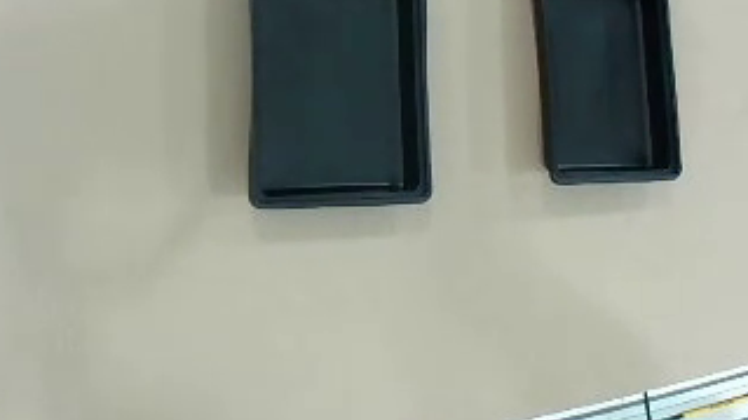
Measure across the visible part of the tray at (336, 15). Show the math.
Real size ~ 12.9 cm
Edge pixels: (255, 77), (426, 75)
Size in pixels = sqrt((426 - 255)**2 + (77 - 75)**2) = 171 px
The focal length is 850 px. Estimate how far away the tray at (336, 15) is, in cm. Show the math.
Distance = focal length * real size / size in pixels = 850 * 12.9 / 171 = 64.1 cm
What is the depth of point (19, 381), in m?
0.546
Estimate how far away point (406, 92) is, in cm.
64.5
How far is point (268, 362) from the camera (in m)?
0.617
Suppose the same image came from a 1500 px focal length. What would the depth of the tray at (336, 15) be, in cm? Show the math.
Distance = focal length * real size / size in pixels = 1500 * 12.9 / 171 = 113.2 cm
